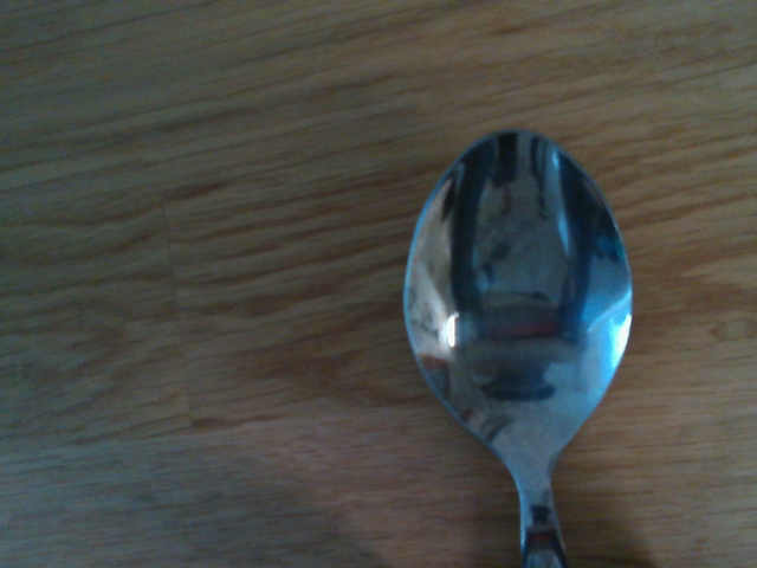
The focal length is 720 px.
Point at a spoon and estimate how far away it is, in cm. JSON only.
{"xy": [518, 272], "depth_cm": 12.4}
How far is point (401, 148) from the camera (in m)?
0.149
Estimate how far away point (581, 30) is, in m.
0.149
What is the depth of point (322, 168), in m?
0.150
